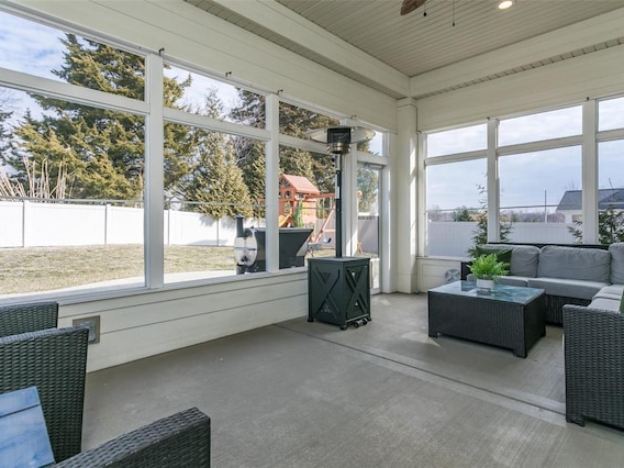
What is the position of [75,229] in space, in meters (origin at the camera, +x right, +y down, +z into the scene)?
(-2.09, -0.04, 3.08)

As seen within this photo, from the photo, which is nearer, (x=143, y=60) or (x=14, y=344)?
(x=14, y=344)

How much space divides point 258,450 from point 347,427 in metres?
0.56

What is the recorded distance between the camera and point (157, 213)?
11.4 feet

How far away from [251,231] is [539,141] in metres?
4.52

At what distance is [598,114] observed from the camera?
5005 mm

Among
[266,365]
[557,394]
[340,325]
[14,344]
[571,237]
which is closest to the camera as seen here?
[14,344]

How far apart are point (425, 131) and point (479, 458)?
5626 millimetres

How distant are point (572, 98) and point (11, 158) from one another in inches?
259

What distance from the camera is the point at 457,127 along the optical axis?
20.5ft

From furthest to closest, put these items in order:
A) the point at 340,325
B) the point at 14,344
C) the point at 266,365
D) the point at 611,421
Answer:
the point at 340,325 > the point at 266,365 > the point at 611,421 > the point at 14,344

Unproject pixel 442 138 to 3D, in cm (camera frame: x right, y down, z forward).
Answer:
(232, -170, 645)

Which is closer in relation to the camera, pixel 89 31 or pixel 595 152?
pixel 89 31

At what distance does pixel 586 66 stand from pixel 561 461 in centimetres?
526

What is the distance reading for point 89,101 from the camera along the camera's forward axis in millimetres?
3053

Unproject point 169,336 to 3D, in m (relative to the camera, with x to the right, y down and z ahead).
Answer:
(-1.42, 1.02, 3.51)

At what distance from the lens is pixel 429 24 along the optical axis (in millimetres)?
4655

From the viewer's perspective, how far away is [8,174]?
2732mm

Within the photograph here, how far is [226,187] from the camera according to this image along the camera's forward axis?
4.15 meters

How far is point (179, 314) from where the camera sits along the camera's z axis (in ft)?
11.8

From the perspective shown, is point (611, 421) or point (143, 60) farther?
point (143, 60)

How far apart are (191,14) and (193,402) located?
3.67 m

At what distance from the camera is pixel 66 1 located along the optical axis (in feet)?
9.48
